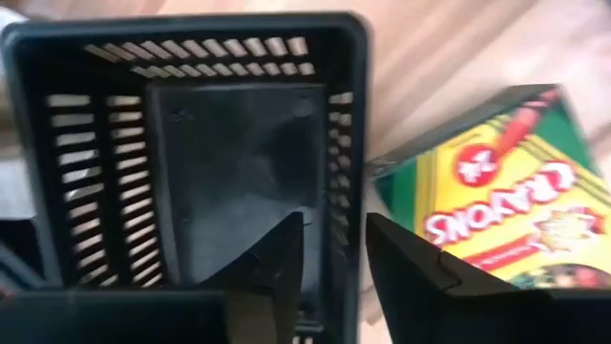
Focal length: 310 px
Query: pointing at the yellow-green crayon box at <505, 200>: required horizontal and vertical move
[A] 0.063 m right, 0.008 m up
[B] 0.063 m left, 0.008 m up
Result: A
